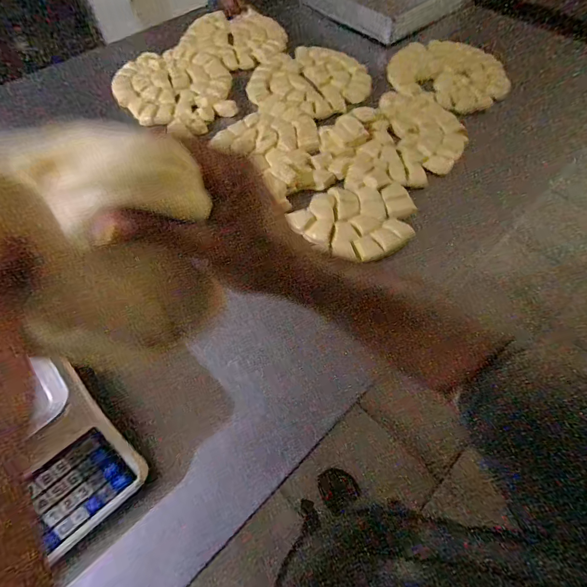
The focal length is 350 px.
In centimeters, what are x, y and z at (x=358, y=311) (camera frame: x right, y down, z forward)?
(8.1, 2.3, 44.2)

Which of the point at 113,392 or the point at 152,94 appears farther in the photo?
the point at 152,94

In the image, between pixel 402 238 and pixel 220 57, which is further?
pixel 220 57

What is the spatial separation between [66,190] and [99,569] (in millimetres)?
395

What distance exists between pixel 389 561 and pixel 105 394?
36.6 centimetres

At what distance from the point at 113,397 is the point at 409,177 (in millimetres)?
629

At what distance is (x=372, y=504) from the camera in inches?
15.68

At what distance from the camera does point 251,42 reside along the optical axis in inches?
37.19

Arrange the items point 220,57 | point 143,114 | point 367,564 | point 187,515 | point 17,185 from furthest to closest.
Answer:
1. point 220,57
2. point 143,114
3. point 187,515
4. point 367,564
5. point 17,185

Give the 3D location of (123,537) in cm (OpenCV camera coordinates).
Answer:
(-18.5, 26.5, 38.4)

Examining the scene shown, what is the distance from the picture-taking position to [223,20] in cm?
99.9

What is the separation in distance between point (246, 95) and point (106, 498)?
83.9 centimetres

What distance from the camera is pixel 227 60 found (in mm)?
905

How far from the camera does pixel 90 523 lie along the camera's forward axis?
1.219ft

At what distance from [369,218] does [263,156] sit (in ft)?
0.849

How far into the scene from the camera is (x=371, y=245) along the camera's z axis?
1.970ft

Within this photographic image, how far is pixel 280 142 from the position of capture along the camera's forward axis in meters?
0.740

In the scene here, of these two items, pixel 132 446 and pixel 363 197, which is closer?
pixel 132 446

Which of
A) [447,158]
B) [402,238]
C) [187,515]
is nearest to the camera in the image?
[187,515]

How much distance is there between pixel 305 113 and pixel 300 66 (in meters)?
0.209

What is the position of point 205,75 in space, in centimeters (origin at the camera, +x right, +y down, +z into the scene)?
(-21.8, -53.7, 87.3)

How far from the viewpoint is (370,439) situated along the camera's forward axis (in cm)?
42.3

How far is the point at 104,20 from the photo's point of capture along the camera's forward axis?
1.831m
